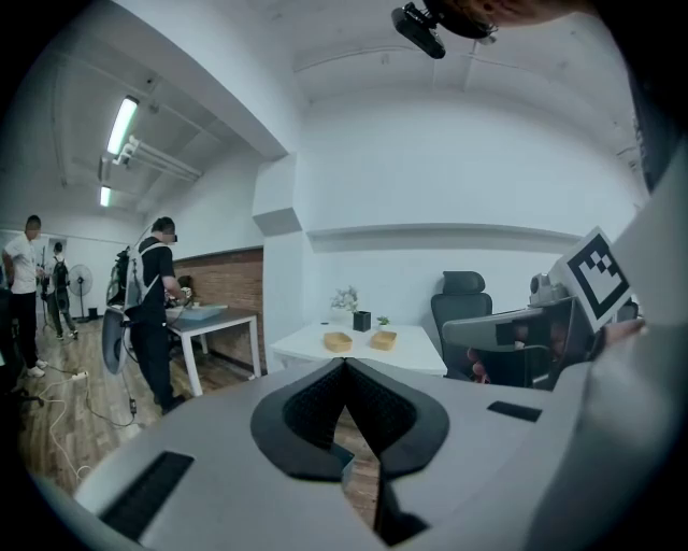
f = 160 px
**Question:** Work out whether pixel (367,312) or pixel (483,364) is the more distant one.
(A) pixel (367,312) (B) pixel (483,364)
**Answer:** (A) pixel (367,312)

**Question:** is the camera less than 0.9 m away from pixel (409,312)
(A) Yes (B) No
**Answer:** (B) No

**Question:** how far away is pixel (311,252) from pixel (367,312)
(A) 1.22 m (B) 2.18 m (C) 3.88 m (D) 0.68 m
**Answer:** (D) 0.68 m

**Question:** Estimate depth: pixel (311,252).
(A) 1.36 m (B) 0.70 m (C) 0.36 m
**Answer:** (A) 1.36 m

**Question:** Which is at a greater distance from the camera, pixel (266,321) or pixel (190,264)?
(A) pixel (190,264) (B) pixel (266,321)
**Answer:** (A) pixel (190,264)

